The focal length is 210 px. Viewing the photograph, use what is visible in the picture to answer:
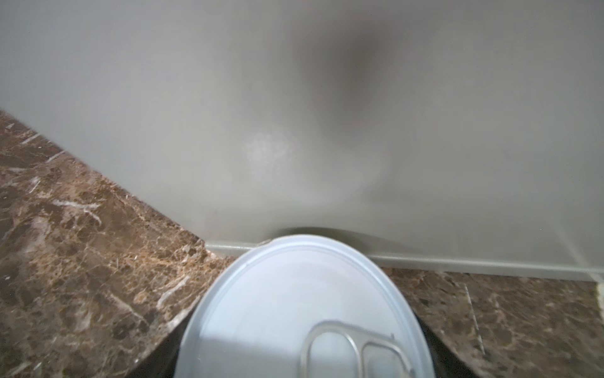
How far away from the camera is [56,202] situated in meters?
0.184

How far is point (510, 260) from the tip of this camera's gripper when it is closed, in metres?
0.110

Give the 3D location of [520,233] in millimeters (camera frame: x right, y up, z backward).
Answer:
(83, -17, -80)

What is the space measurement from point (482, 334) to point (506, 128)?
0.124 meters

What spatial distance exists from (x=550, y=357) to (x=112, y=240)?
0.918ft

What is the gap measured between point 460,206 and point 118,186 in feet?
0.800

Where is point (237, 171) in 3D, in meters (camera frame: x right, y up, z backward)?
(-0.018, 0.004, -0.060)

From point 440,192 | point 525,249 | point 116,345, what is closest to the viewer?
point 440,192

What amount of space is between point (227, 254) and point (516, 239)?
14.9 cm

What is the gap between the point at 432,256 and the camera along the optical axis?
0.115 m

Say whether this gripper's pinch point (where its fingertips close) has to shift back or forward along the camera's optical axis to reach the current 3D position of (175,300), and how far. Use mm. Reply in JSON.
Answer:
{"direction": "forward", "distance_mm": 42}

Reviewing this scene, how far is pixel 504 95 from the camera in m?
0.037

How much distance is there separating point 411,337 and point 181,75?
88mm

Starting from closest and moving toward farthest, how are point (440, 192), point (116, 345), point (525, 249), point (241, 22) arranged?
point (241, 22) < point (440, 192) < point (525, 249) < point (116, 345)

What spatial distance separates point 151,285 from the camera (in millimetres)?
142

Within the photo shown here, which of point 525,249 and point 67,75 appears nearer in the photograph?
point 67,75

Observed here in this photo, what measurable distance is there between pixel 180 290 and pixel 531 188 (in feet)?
0.577

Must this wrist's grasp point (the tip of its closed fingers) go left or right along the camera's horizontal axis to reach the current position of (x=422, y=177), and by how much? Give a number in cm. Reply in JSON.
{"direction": "right", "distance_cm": 3.3}

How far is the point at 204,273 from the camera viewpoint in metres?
0.143

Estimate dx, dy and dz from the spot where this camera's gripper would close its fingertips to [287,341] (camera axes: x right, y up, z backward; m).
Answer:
(-0.003, 0.006, 0.029)

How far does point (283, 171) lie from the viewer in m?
0.059

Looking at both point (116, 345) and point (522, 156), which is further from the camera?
point (116, 345)

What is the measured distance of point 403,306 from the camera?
70 millimetres

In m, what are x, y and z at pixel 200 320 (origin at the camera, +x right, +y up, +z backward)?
(-0.034, -0.042, -0.071)

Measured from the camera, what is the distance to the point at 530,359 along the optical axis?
0.107 meters

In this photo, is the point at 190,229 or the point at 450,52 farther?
the point at 190,229

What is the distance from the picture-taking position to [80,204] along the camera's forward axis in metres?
0.180
